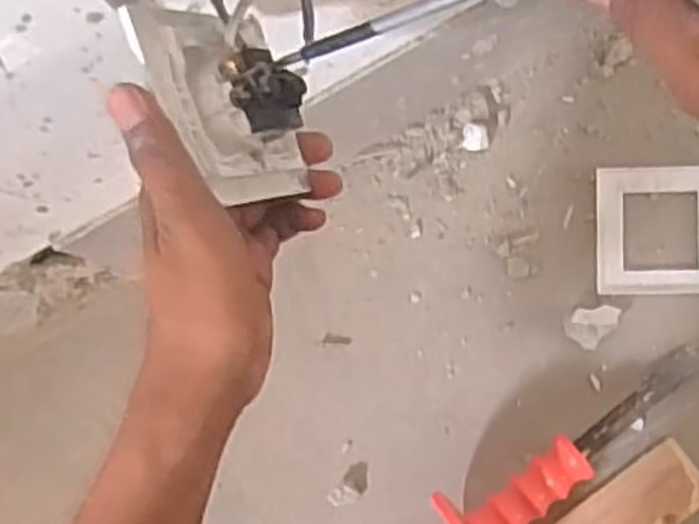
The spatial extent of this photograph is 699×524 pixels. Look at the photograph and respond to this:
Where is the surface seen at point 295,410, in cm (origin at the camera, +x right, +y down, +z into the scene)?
(-3.5, 10.4, 60.6)

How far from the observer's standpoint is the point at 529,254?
0.574 metres

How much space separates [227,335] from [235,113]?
3.73 inches

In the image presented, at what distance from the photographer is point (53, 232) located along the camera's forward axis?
55.5 cm

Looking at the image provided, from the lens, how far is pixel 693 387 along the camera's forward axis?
0.531 m

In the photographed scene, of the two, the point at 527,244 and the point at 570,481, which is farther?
the point at 527,244

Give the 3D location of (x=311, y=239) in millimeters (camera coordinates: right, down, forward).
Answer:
(-23, -14, 619)

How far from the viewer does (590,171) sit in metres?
0.572

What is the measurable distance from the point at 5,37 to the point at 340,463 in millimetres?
338

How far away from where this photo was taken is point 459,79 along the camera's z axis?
58.4cm

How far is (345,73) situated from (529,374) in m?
0.226

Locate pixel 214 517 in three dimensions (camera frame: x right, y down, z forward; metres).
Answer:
(-0.091, 0.180, 0.615)

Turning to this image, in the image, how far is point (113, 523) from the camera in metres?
0.345

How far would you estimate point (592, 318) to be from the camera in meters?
0.546

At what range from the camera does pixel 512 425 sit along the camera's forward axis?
0.563 meters

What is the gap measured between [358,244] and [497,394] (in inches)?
5.70

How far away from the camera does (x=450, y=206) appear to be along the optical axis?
59.8cm

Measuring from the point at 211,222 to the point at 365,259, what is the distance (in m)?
0.268

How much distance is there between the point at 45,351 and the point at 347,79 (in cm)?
32.3
